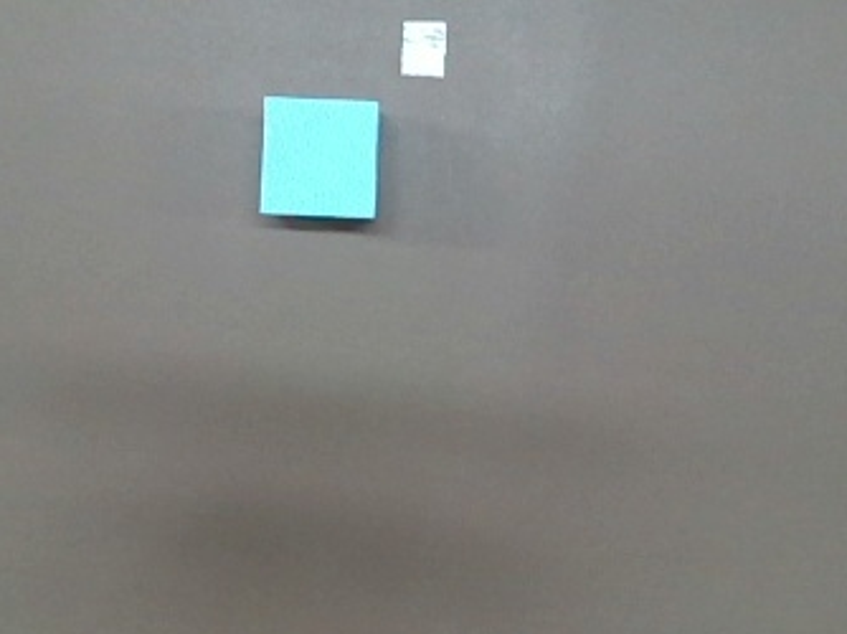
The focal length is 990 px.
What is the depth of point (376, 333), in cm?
58.4
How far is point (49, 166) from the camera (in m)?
0.576
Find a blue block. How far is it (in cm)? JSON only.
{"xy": [320, 143], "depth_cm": 52.7}
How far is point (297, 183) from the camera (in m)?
0.530
